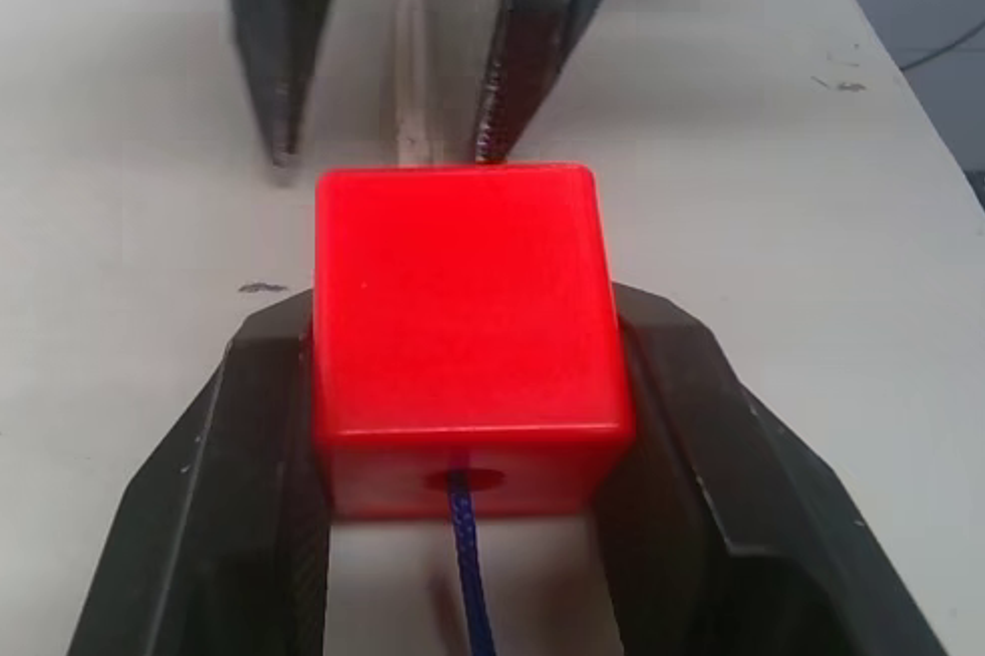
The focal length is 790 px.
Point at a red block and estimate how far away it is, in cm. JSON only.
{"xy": [466, 338], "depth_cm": 7.4}
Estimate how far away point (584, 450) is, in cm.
7.1
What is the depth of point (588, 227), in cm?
8.0
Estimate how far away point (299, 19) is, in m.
0.103
